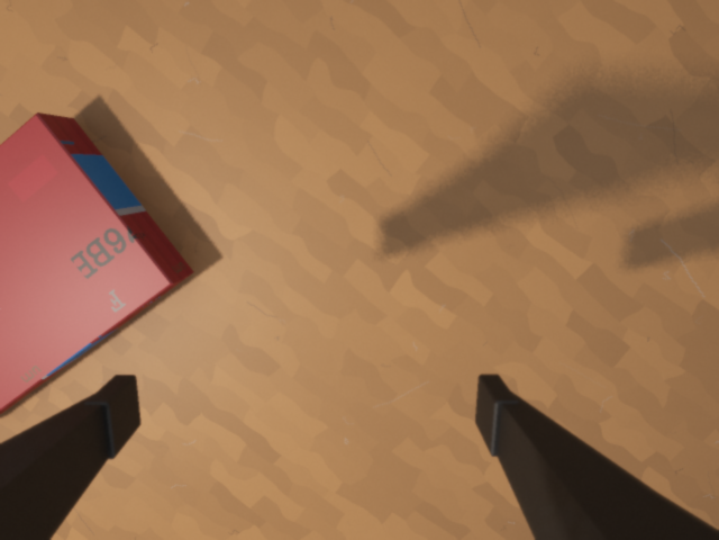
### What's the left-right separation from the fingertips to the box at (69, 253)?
0.106 m left

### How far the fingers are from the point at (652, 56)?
roughly 0.191 m

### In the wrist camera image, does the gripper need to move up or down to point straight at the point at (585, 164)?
up

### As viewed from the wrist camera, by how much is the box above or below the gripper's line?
0.027 m up

